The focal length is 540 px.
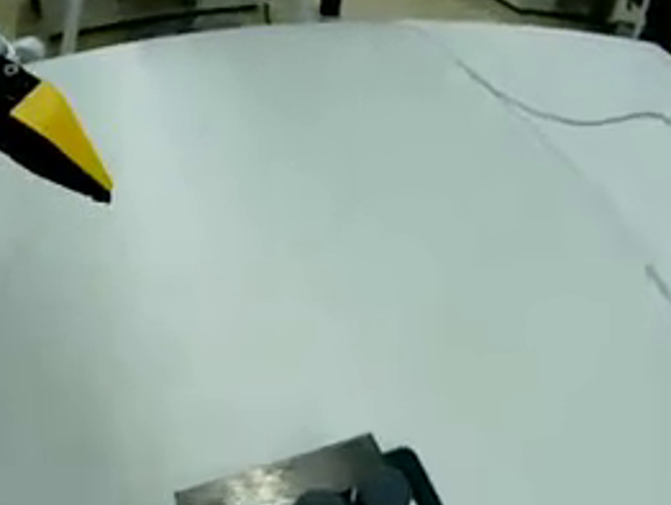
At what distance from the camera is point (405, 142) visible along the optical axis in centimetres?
43.7

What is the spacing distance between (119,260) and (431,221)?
20.4 cm

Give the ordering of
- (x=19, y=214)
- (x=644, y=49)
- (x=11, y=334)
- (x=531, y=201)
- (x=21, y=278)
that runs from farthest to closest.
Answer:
(x=644, y=49)
(x=531, y=201)
(x=19, y=214)
(x=21, y=278)
(x=11, y=334)

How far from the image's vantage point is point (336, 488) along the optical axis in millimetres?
181

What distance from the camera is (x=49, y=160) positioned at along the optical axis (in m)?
0.172

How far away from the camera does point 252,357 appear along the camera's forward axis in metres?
0.269

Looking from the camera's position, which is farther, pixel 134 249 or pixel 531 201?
pixel 531 201

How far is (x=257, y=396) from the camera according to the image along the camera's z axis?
0.254 m

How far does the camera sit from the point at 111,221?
12.88 inches

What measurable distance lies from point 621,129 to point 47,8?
102.80 inches

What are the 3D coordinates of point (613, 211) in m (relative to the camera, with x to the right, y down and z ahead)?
(0.235, -0.038, 0.417)

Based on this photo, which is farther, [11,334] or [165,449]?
[11,334]

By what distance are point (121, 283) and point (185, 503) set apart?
15.8 centimetres

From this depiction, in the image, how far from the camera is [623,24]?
367.6 cm

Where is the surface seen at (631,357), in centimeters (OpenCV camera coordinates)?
(19.0, 6.1, 30.5)

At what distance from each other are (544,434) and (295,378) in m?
0.134

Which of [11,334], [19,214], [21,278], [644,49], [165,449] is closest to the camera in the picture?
[165,449]

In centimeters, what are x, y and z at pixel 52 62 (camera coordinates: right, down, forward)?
(-29.0, -20.7, 49.3)

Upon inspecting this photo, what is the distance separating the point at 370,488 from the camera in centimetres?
16.3

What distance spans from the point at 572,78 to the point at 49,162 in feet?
2.063

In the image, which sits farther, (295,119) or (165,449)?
(295,119)

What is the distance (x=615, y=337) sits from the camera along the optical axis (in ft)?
1.036

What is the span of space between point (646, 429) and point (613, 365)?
4.6cm
